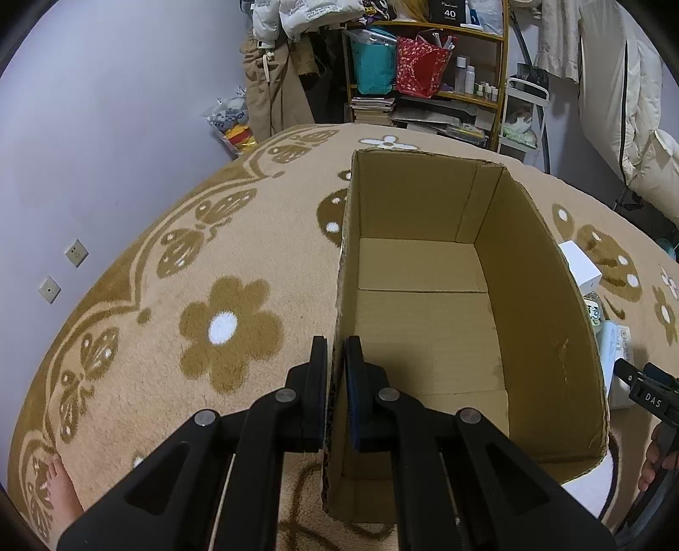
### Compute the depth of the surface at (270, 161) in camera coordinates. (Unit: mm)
Approx. 453mm.

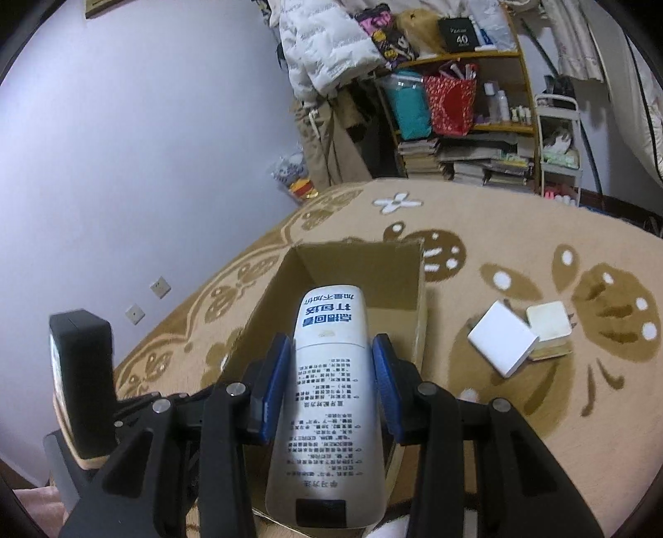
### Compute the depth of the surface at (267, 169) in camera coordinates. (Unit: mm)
Approx. 1270mm.

